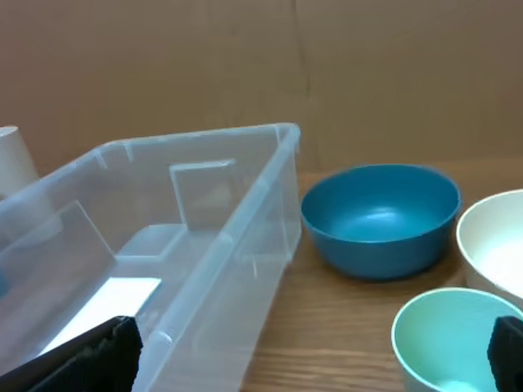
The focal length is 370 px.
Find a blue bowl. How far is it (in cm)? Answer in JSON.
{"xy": [382, 208], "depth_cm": 47.0}
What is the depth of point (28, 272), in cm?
37.2
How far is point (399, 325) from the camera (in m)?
0.23
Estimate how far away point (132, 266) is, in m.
0.47
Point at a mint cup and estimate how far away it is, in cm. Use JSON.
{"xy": [442, 327], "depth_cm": 24.8}
